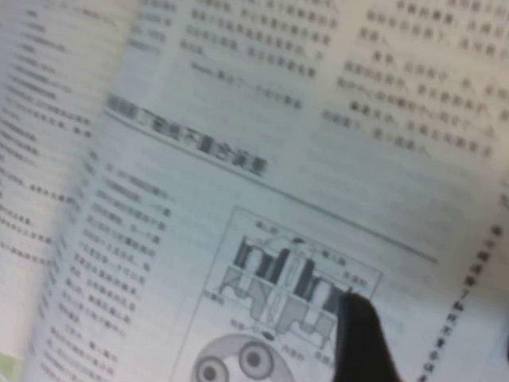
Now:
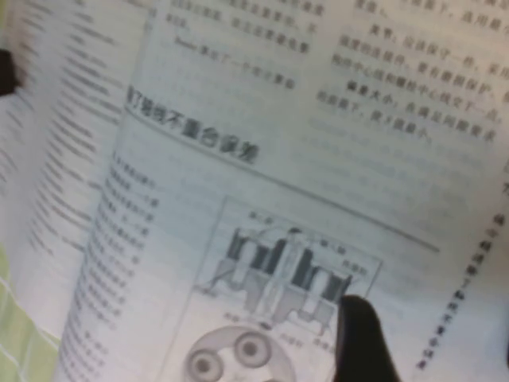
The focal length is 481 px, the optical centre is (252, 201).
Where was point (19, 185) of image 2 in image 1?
out of view
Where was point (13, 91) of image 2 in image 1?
out of view
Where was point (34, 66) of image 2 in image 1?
out of view
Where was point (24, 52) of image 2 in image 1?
out of view
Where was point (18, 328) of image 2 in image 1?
out of view
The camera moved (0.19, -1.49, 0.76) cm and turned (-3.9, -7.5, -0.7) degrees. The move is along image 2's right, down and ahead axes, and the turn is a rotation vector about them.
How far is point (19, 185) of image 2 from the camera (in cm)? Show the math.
In image 1: out of view, so can't triangulate
Depth ≈ 27.3 cm
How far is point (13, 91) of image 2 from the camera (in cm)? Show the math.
In image 1: out of view, so can't triangulate
Depth ≈ 27.8 cm
